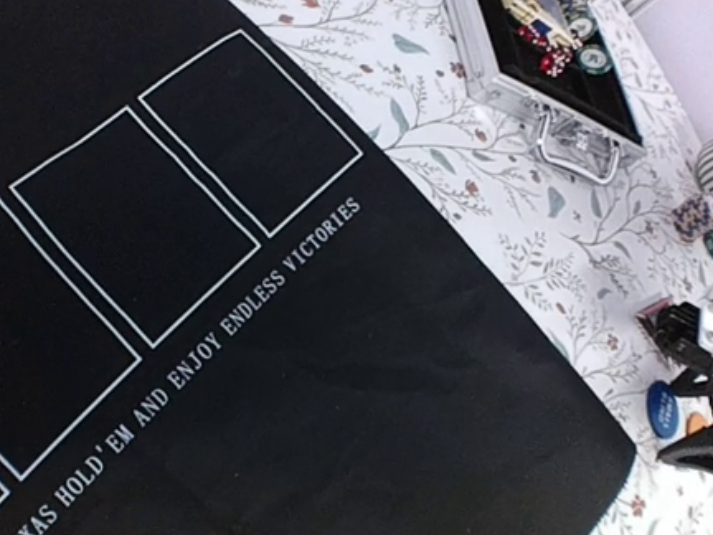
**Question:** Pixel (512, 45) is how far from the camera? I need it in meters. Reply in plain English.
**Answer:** Pixel (512, 45) sits 0.43 m from the camera.

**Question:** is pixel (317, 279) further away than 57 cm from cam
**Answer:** Nope.

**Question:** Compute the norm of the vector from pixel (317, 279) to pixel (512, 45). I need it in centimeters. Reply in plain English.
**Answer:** The straight-line distance between pixel (317, 279) and pixel (512, 45) is 29 cm.

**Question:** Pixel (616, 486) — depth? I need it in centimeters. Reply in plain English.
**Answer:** The distance between the lens and pixel (616, 486) is 31 cm.

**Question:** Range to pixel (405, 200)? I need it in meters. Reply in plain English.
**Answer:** From the lens, pixel (405, 200) is about 0.30 m away.

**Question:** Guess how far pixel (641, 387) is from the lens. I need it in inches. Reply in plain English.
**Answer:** From the viewpoint of this photo, pixel (641, 387) is 15 in away.

